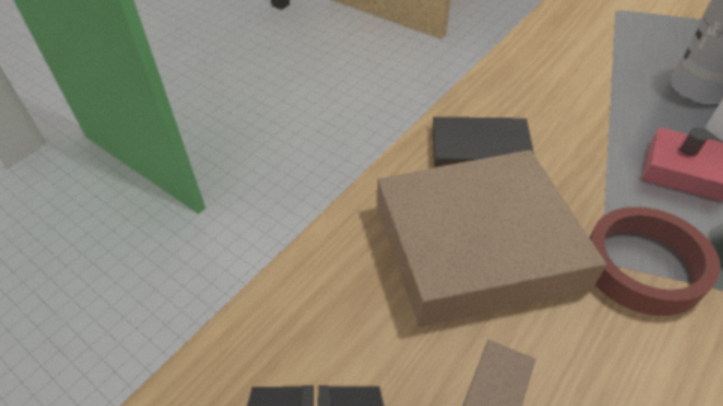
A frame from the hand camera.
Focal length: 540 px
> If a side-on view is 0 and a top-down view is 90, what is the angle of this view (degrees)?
49
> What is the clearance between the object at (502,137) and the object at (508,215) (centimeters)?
1.1
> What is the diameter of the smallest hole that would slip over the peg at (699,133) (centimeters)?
1.7
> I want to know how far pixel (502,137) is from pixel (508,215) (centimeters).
13.1
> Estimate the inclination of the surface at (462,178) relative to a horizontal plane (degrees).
0
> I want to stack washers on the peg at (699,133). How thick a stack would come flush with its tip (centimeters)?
2.1
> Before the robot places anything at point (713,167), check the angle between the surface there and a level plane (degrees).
0
